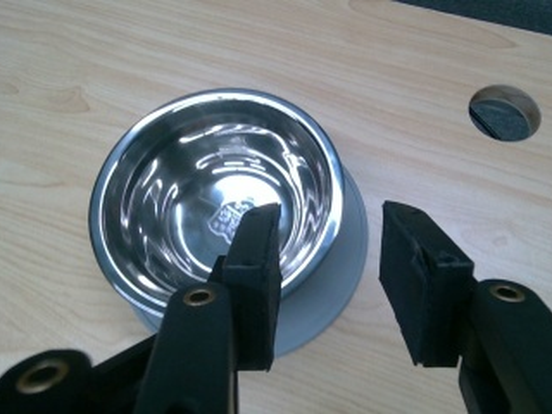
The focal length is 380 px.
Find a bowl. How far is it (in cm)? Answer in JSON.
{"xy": [226, 152], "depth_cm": 24.2}
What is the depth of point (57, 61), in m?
0.31
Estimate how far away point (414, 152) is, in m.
0.26
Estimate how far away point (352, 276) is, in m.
0.23
